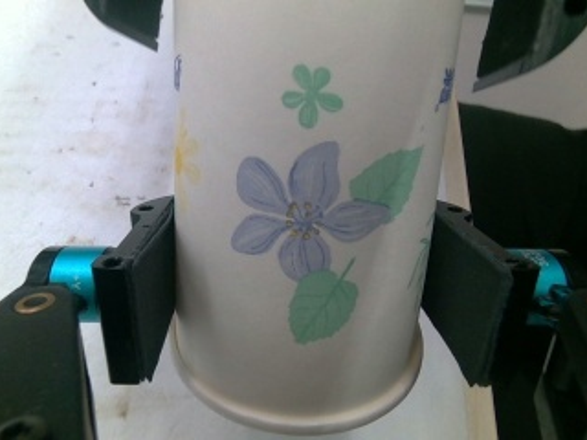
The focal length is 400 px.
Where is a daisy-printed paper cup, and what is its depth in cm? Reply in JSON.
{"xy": [316, 77], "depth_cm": 6.5}
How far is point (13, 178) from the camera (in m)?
0.22
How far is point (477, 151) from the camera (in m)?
0.31
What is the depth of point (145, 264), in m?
0.08
